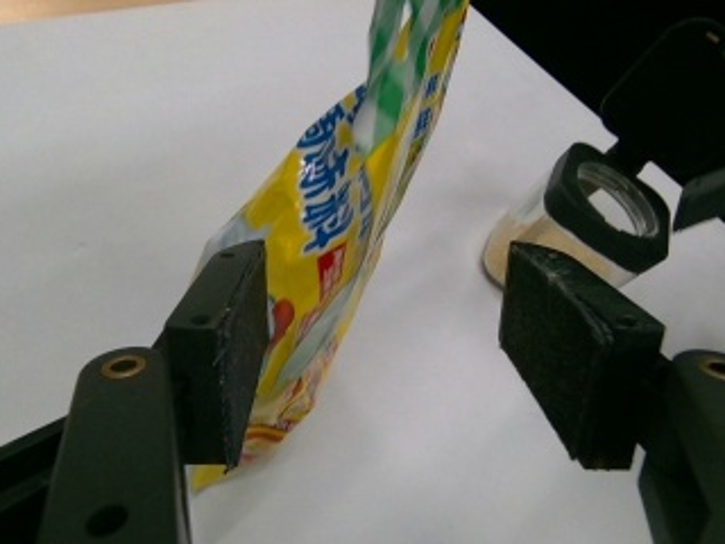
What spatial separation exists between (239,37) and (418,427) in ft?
1.02

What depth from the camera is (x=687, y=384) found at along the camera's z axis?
67mm

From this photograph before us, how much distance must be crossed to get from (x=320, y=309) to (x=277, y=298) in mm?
13

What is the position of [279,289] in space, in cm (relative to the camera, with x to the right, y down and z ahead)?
(-2.5, 0.5, 14.5)

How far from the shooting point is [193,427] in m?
0.08

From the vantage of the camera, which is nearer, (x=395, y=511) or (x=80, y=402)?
(x=80, y=402)

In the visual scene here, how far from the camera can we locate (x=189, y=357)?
0.07 meters

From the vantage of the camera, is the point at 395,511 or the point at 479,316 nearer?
the point at 395,511

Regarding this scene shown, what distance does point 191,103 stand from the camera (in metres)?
0.31

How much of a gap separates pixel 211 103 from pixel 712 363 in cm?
31.5

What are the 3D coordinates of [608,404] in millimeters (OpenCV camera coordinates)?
(38, 21, 78)

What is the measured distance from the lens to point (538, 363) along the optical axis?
0.10 meters

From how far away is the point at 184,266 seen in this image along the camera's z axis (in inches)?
9.65

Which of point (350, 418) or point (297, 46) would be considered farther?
point (297, 46)

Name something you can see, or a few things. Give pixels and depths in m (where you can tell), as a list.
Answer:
- pouch (345, 205)
- jar (594, 214): 0.272 m

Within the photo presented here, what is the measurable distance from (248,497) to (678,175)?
0.31 metres

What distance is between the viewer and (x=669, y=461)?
0.07 meters

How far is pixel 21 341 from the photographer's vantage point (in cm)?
19.5
